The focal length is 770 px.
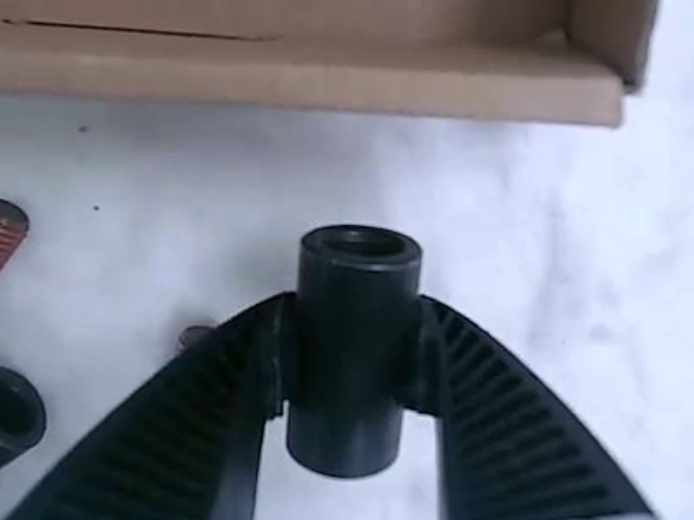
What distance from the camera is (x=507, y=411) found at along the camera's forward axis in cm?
10.2

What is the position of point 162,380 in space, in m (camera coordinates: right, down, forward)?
(-0.025, 0.016, 0.108)

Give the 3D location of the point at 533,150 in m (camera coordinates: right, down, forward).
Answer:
(0.033, -0.019, 0.135)

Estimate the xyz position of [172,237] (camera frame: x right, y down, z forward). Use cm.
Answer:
(-3.3, -0.4, 14.8)

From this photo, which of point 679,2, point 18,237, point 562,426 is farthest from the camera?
point 18,237

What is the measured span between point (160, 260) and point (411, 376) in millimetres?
56

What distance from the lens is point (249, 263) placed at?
14.8 cm

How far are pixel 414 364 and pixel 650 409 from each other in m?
0.05

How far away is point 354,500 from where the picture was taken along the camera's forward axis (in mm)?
161

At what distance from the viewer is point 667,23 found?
125mm

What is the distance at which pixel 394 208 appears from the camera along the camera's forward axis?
0.14 meters

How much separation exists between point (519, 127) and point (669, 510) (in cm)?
8.1

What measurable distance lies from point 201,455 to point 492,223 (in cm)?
6.9

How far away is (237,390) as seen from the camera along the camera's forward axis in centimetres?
10.6

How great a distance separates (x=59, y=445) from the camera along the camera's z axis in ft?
0.54

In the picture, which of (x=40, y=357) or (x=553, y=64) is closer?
(x=553, y=64)

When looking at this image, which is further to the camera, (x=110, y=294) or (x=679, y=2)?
(x=110, y=294)

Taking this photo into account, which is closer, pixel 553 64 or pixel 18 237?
pixel 553 64

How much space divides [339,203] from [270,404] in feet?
0.14

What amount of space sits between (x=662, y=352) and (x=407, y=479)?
0.181 feet

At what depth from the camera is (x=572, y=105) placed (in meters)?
0.09

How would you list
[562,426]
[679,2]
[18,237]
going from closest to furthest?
[562,426]
[679,2]
[18,237]

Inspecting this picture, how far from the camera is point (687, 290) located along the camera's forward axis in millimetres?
139
